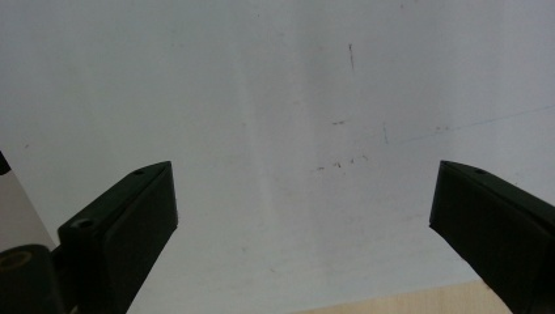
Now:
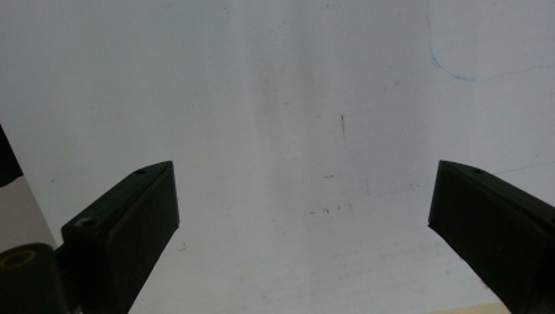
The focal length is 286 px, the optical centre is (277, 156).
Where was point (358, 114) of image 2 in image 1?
[369, 42]
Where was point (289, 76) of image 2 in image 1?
out of view
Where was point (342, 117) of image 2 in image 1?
[350, 47]
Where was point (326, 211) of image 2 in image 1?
[337, 165]
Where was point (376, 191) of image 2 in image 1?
[396, 138]
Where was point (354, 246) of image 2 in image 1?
[372, 206]
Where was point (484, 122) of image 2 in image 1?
[531, 41]
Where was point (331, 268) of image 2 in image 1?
[347, 234]
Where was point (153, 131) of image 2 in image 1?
[130, 80]
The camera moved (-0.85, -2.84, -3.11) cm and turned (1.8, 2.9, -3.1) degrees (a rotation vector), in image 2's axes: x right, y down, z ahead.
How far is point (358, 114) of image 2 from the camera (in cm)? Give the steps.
In image 1: (369, 42)
Lens distortion: small
Corrected for the turn = (369, 42) rotated by (-1.8, -2.9, 3.1) degrees = (358, 59)
Parallax in y = 59 - 114 = -55 px
Pixels from centre = 59 - 156 = -97 px
Depth = (focal length · move down - pixels from centre · move ahead) / parallax = (286 · (-2.84) - (-97) · (-3.11)) / (-55) = (-812.24 - 301.67) / (-55) = -1113.91 / (-55) = 20.3 cm
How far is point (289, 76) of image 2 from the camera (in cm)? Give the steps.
In image 1: out of view, so can't triangulate
Estimated depth ≈ 19.0 cm
